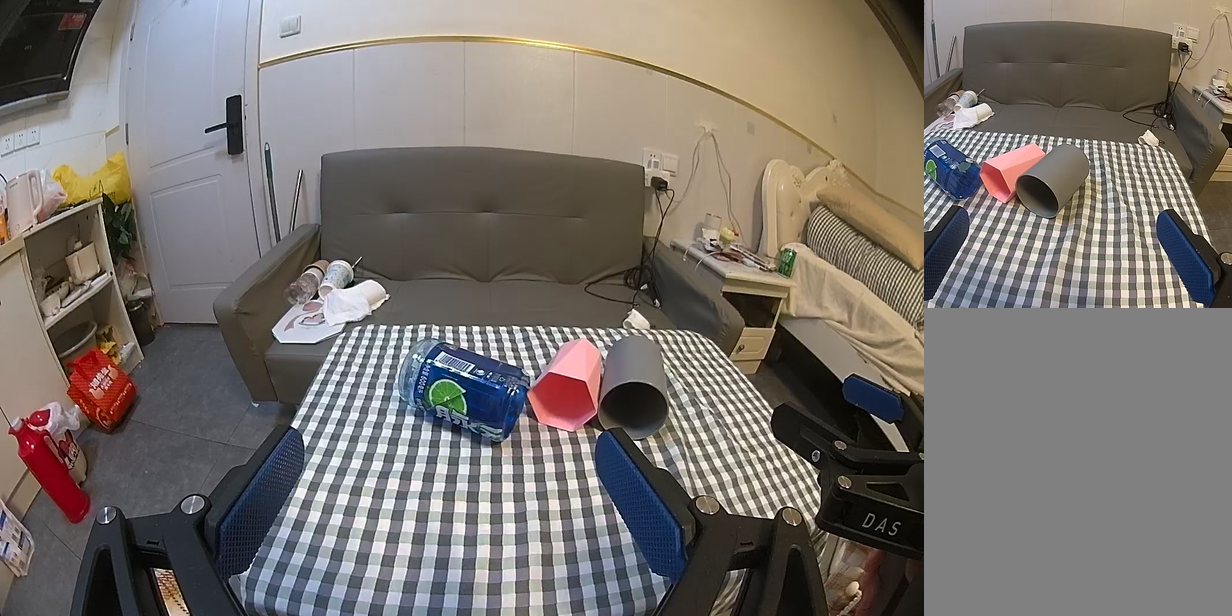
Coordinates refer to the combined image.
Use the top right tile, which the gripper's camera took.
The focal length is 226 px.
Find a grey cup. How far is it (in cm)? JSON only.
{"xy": [1052, 185], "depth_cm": 27.1}
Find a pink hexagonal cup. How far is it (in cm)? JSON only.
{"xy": [1011, 172], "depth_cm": 30.5}
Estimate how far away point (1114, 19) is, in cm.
107.2
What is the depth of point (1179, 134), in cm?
94.8
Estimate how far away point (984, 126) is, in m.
0.964
